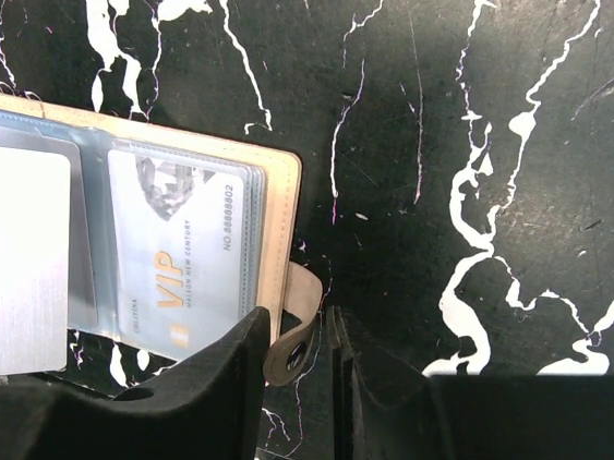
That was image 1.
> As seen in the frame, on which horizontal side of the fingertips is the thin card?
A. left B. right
A
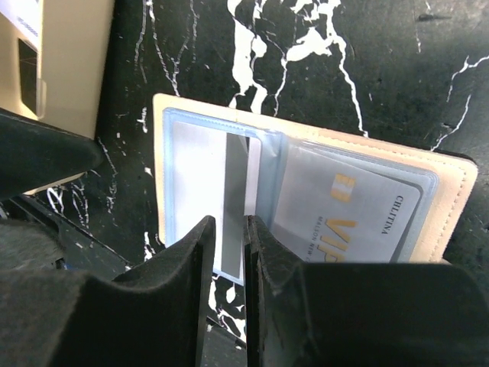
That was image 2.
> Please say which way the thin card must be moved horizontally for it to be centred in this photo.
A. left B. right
A
